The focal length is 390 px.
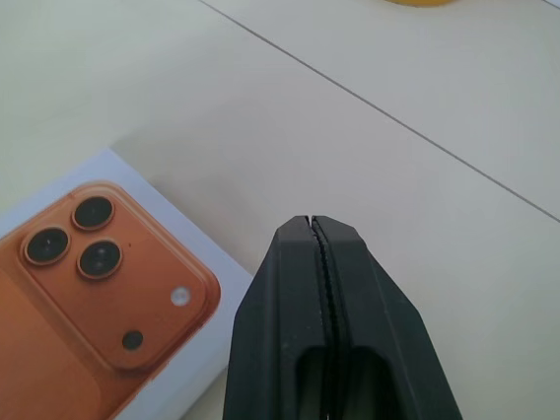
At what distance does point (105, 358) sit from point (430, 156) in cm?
18.9

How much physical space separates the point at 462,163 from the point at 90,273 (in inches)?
7.75

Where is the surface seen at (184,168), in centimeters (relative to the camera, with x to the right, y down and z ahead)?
(-5.0, -2.2, 20.3)

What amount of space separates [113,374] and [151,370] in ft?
0.037

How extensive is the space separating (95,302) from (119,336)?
16mm

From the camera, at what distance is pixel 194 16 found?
275 mm

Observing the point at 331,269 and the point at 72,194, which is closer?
the point at 331,269

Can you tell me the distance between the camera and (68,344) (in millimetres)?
126

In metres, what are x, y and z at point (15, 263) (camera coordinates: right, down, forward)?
(-0.096, 0.019, 0.138)

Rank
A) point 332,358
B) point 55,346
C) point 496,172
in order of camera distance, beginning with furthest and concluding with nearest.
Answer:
point 496,172
point 55,346
point 332,358

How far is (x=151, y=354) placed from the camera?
12.6cm

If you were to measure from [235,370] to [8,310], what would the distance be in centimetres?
11.2

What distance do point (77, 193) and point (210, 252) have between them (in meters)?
0.060

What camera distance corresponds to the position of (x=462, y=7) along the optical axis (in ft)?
1.012

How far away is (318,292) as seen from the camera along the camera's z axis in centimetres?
6.7

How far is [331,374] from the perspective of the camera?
0.202ft

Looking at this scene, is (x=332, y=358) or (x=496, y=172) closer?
(x=332, y=358)

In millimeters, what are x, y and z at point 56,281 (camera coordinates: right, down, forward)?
(-79, 25, 136)

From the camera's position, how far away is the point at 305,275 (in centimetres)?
6.9

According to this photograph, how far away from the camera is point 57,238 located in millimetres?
143

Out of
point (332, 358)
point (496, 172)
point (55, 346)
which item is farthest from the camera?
point (496, 172)

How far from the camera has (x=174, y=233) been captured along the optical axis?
0.499 feet
